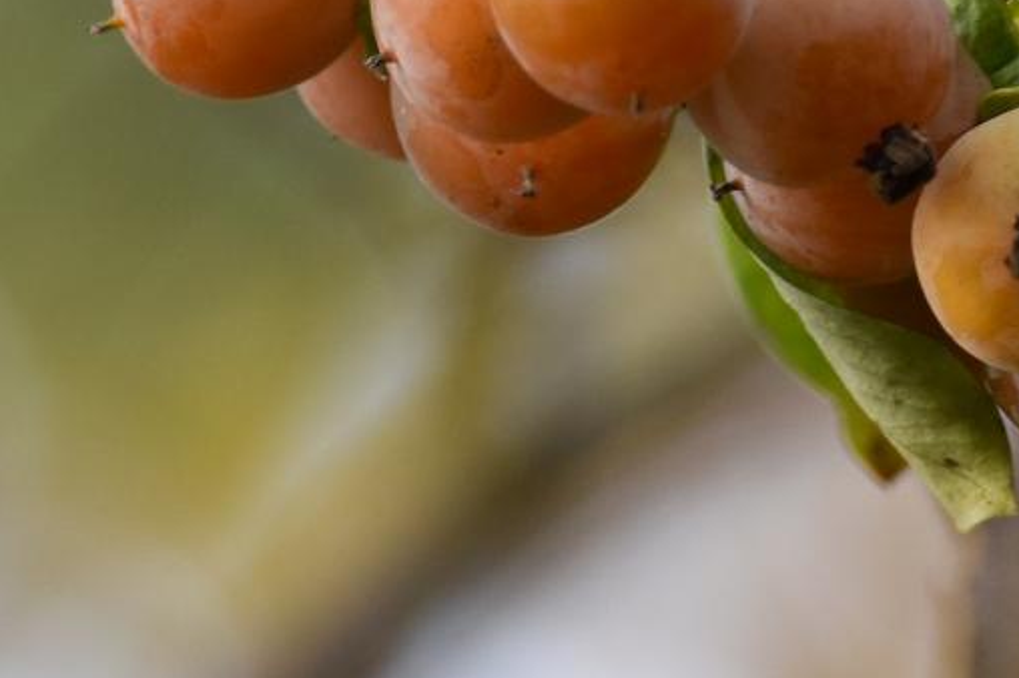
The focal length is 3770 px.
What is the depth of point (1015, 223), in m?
0.260
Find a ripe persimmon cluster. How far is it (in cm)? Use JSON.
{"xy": [851, 107], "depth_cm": 26.5}
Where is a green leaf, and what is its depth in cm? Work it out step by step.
Pixel: (903, 390)
Opposite edges: (711, 163), (1015, 510)
Size in the image = sqrt((1015 - 711)^2 + (510 - 163)^2) = 461 px
Actual size: about 3.4 cm
Depth = focal length * actual size / size in the image = 3770 * 3.4 / 461 = 27.8 cm
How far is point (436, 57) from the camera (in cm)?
26.6
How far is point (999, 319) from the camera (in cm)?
26.4
